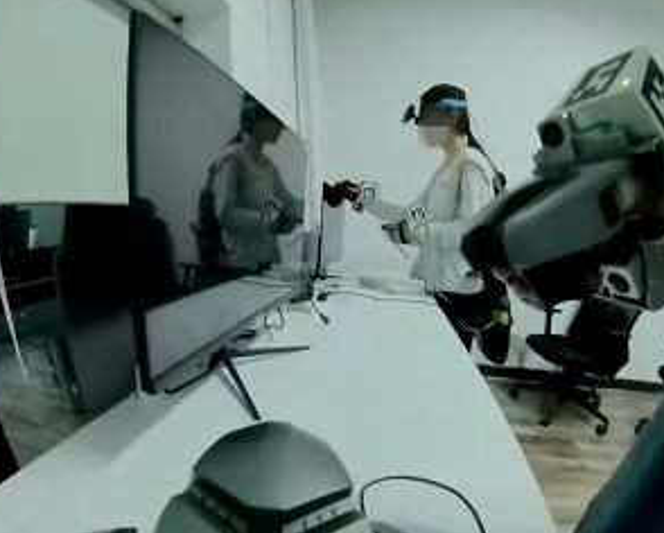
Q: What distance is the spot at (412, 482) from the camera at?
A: 32.9 cm.
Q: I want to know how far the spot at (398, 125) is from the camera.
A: That's 240.2 cm.
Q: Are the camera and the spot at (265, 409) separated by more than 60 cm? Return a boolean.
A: False
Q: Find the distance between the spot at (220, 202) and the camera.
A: It's 43.8 cm away.
